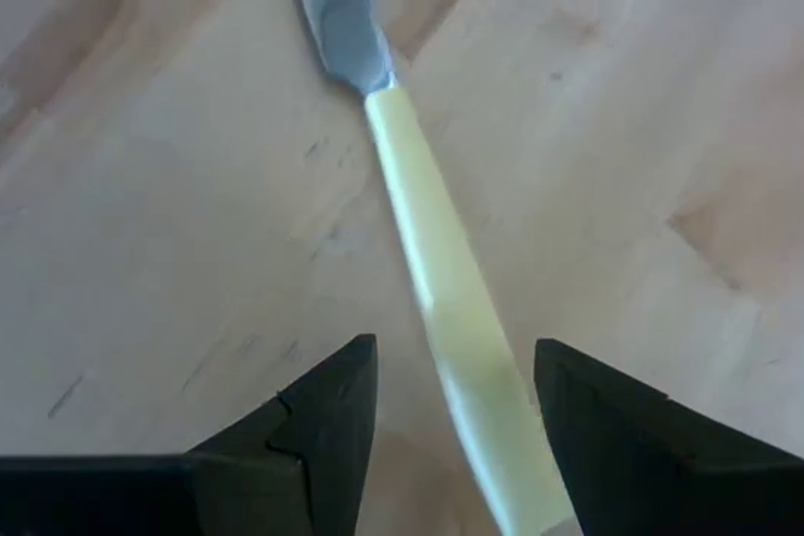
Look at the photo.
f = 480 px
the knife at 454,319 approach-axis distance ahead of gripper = 0.010 m
